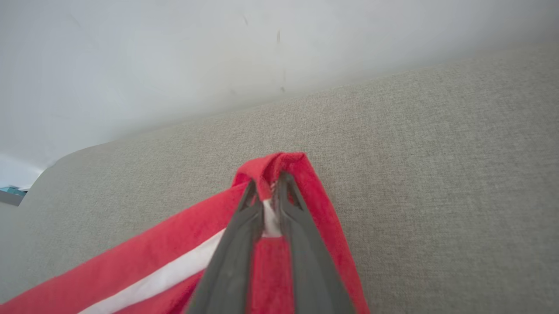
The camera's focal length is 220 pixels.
* **lens-to-point at (261, 56) distance:** 32 centimetres
* **direct distance the point at (319, 124)–the point at (410, 284):** 12 centimetres
* **viewer distance to the point at (497, 72):** 13 centimetres
* **range to the point at (319, 124):** 16 centimetres
* **closer to camera (the point at (209, 171) vs the point at (410, 284)):** the point at (410, 284)
